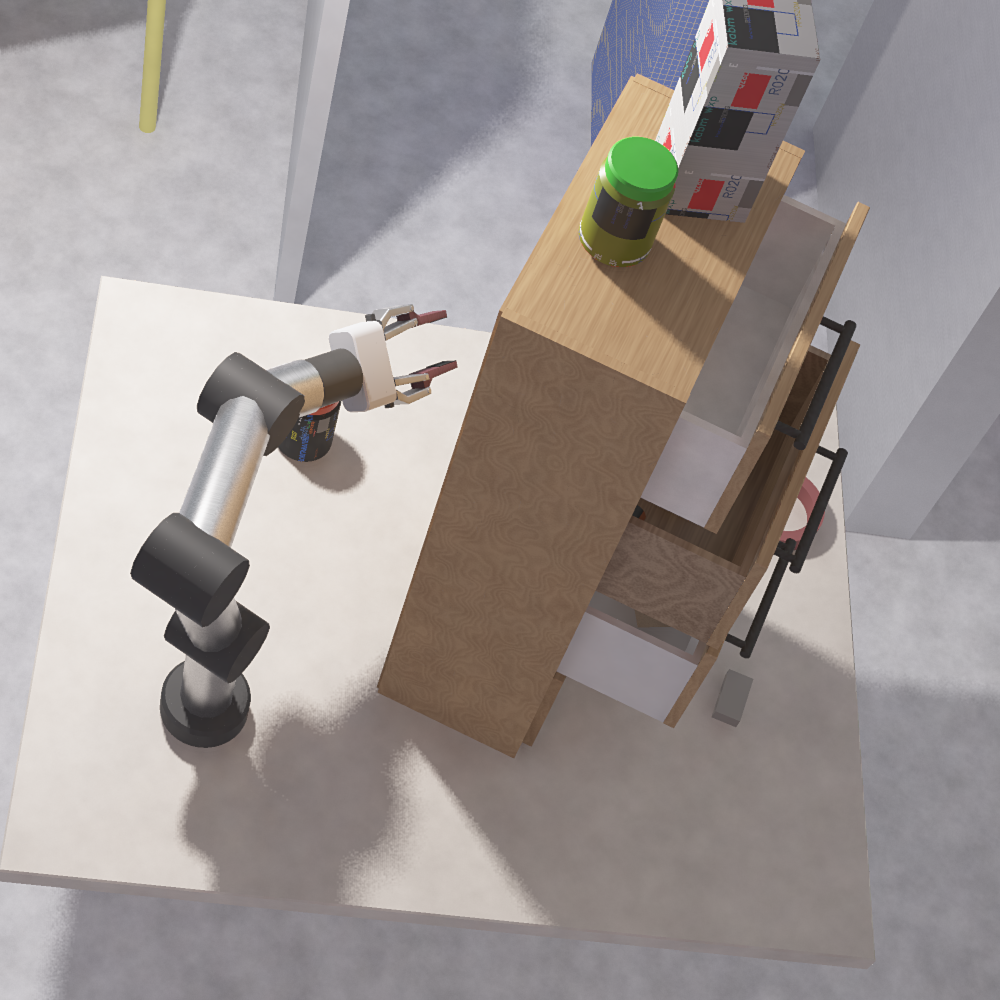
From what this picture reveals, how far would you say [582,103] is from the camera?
365.1 centimetres

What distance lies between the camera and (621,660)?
1975 mm

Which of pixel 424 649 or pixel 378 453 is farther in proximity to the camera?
pixel 378 453

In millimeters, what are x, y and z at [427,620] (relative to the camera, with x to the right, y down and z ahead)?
(-72, 120, 2029)

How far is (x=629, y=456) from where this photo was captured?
169.5 centimetres

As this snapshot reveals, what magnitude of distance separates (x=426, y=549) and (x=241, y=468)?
199 millimetres

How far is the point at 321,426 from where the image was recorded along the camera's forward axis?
2.259m

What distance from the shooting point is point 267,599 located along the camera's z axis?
2.219 metres

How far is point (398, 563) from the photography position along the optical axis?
89.59 inches

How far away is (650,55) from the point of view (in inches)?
124.69

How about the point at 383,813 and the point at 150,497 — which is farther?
the point at 150,497

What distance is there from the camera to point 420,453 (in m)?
2.359

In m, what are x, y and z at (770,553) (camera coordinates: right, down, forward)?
(0.235, 0.047, 1.773)

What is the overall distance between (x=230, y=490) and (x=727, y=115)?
0.556 m

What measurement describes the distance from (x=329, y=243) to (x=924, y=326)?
99.4 centimetres

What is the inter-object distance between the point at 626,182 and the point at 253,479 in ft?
1.592
